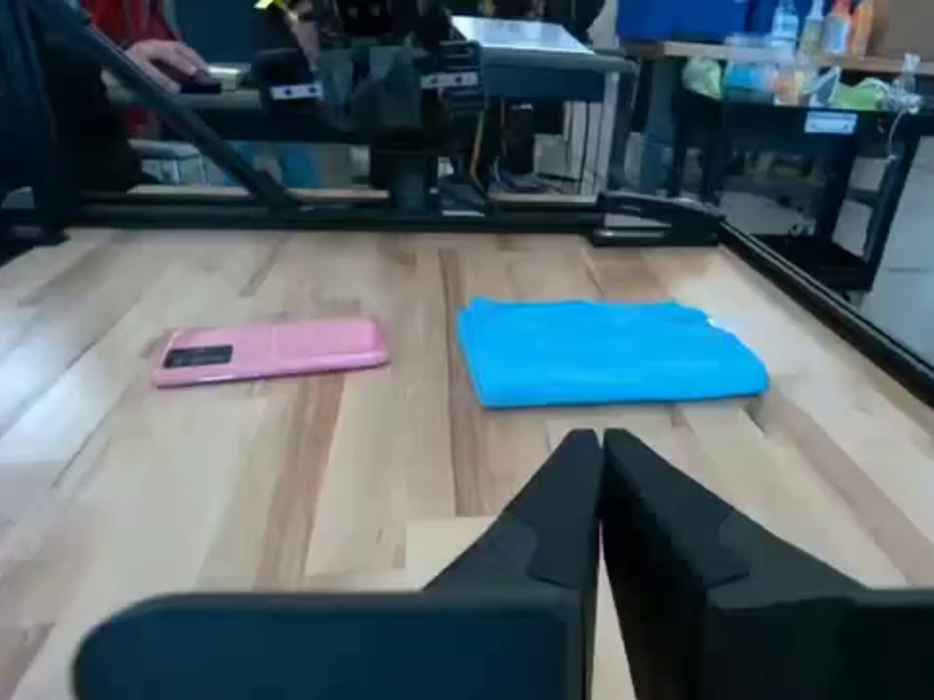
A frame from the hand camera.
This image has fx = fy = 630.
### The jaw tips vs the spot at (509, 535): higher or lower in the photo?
higher

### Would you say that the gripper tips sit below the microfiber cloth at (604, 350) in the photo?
yes

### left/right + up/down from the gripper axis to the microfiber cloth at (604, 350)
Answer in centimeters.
right 3.1 cm / down 10.4 cm

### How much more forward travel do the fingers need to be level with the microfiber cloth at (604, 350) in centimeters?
33.5 cm

